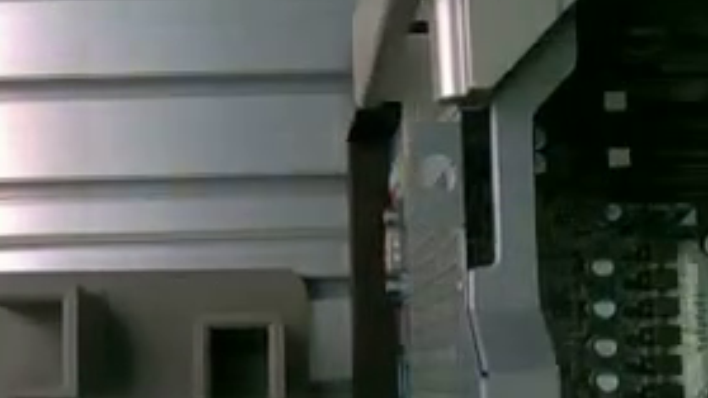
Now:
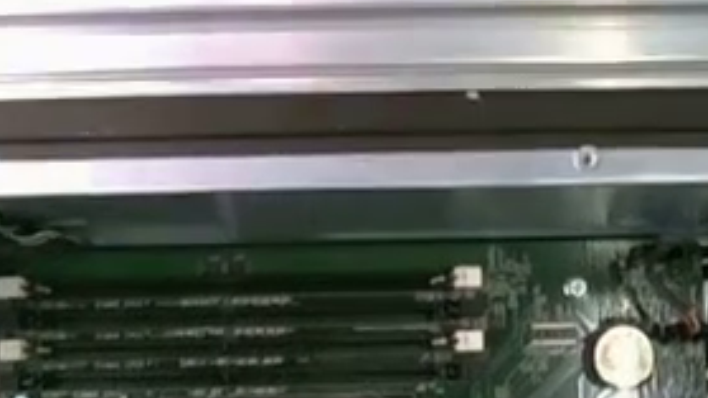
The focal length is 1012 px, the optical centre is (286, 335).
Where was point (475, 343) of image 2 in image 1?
out of view
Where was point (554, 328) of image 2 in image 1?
out of view
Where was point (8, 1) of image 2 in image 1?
out of view
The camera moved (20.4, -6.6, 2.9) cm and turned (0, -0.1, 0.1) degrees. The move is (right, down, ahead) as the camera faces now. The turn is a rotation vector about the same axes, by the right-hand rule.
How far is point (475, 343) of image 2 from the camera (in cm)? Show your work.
Same point in image 1: out of view, so can't triangulate
Depth by eye ≈ 32.2 cm
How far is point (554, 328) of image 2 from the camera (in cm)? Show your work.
Same point in image 1: out of view, so can't triangulate
Depth by eye ≈ 34.0 cm
